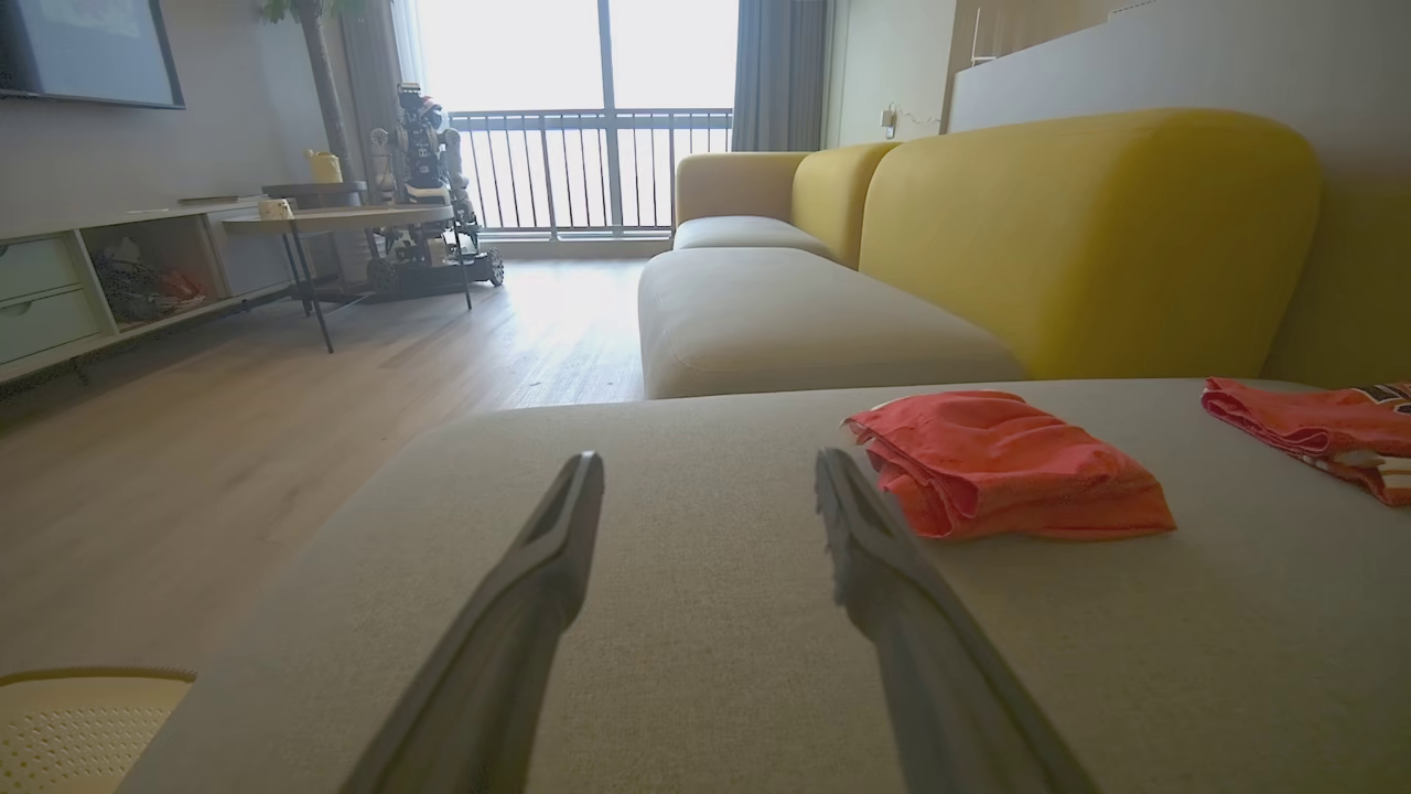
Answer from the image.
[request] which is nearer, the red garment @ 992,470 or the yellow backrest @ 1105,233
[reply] the red garment
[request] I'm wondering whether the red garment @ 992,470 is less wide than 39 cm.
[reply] yes
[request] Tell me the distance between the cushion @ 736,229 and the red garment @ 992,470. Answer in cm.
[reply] 193.6 cm
